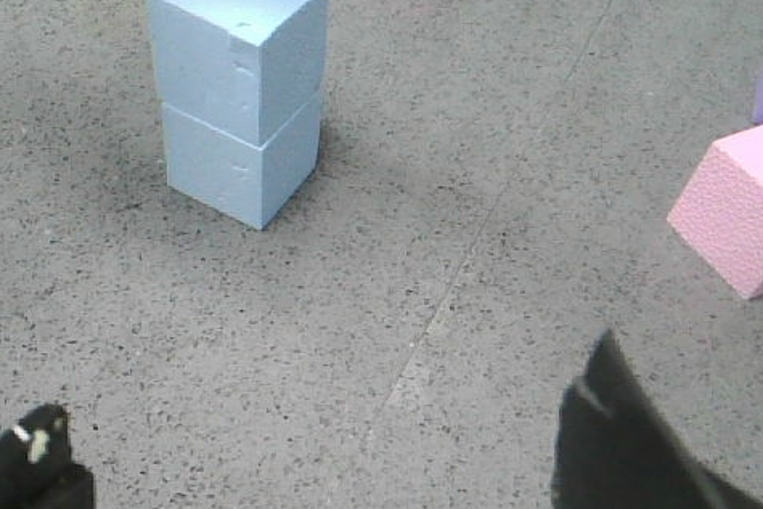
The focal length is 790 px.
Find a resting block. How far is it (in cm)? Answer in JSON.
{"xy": [747, 211], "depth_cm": 38.9}
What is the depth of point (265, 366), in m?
0.36
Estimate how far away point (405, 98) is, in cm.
49.3
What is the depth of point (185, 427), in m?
0.34
